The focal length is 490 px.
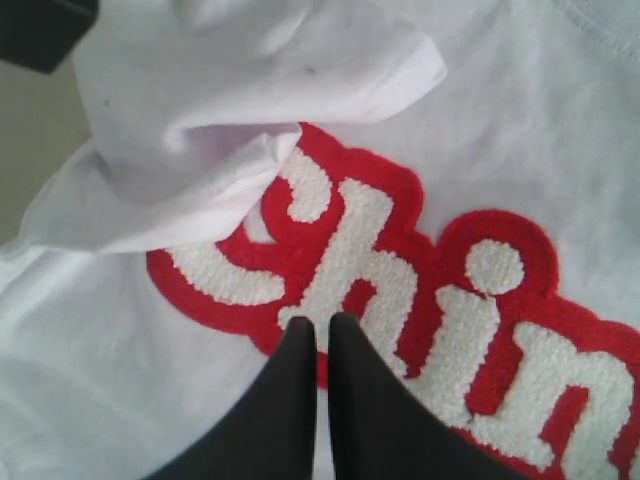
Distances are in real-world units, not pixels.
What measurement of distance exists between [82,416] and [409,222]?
0.14 meters

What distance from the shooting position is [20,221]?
20.5cm

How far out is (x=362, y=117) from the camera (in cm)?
17.7

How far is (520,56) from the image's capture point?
0.17 m

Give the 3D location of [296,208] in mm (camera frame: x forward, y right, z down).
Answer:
(181, -8, -4)

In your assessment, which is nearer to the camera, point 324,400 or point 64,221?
point 324,400

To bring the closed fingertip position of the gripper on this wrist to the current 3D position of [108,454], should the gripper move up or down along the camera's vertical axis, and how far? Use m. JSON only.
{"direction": "down", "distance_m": 0.056}

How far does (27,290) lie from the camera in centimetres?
19.7

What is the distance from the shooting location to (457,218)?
0.549 ft

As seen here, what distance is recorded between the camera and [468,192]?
6.62 inches

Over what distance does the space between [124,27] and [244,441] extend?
16.8 cm

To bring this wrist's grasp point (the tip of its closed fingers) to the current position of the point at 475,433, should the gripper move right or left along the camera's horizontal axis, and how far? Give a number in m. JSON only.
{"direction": "right", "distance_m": 0.050}

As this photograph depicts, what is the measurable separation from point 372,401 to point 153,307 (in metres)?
0.13

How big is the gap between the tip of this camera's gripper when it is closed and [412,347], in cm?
5.6

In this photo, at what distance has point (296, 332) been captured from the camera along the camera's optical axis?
103 mm

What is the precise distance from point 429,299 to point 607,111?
0.09 m

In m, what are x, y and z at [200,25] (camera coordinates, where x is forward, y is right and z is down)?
(0.180, -0.043, -0.070)

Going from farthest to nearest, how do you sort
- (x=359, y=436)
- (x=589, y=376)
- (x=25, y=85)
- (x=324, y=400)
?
(x=25, y=85)
(x=589, y=376)
(x=324, y=400)
(x=359, y=436)

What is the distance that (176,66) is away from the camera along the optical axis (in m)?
0.18

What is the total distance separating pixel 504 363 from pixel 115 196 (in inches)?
5.63

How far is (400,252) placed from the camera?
0.17 m

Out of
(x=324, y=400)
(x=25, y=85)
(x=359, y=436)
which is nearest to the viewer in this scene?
(x=359, y=436)

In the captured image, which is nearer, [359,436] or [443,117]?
[359,436]

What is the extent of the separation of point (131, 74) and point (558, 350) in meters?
0.17

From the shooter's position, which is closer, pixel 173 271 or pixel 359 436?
pixel 359 436

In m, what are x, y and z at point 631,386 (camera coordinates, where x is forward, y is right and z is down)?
(0.151, 0.095, 0.051)

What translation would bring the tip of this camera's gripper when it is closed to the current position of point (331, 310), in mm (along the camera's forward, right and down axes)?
(55, 5, 1)
